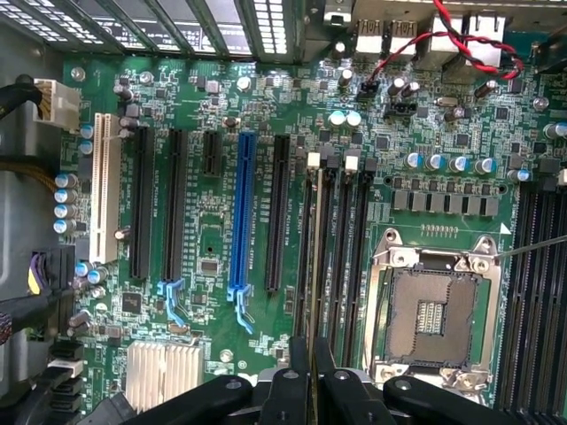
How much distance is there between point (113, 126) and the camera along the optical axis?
0.650 feet

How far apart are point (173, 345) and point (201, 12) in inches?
7.21

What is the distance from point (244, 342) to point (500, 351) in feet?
0.513

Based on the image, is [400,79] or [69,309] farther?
[69,309]

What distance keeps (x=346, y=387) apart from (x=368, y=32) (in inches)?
6.81

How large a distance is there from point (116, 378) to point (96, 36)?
0.204m

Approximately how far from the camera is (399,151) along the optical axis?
0.672ft

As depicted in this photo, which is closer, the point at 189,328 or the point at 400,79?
the point at 400,79

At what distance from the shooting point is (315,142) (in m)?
0.207

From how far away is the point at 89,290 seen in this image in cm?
21.7

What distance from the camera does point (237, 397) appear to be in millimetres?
96

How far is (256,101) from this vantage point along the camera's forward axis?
20.7 centimetres

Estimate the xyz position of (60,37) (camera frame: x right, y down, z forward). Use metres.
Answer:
(-0.123, -0.099, 0.190)

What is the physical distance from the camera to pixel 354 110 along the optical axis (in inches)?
8.05

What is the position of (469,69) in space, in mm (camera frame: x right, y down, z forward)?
(96, -76, 177)

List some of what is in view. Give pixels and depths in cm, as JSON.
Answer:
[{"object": "processor socket", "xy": [433, 310], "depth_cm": 20.9}]

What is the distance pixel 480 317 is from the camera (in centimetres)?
20.8
